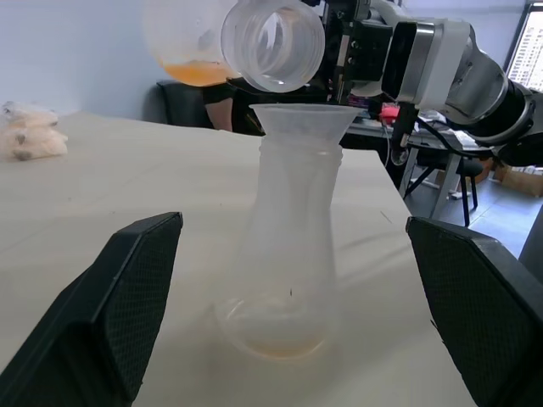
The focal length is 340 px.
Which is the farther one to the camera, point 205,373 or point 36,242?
point 36,242

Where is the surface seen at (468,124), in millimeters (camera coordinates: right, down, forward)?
(170, -70, 287)

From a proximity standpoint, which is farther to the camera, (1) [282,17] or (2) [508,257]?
(1) [282,17]

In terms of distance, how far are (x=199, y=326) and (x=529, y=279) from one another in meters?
0.18

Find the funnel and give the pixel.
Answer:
(305, 119)

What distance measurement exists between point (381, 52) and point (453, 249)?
0.537 ft

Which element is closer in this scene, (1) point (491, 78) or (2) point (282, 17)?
(2) point (282, 17)

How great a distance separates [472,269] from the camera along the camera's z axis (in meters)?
0.07

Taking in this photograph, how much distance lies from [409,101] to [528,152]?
15.8 cm

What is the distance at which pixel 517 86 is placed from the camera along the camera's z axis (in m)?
0.28

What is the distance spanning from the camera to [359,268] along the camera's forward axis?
0.964 feet

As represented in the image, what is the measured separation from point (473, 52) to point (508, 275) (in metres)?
0.24

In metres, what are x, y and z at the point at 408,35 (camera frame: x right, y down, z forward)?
(0.080, -0.099, 0.194)

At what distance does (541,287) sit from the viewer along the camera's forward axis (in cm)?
6.2

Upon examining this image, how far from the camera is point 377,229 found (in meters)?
0.38

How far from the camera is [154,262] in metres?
0.08

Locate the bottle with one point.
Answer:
(284, 246)

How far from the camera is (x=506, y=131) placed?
0.28 m

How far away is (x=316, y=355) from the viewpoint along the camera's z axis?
0.654 feet
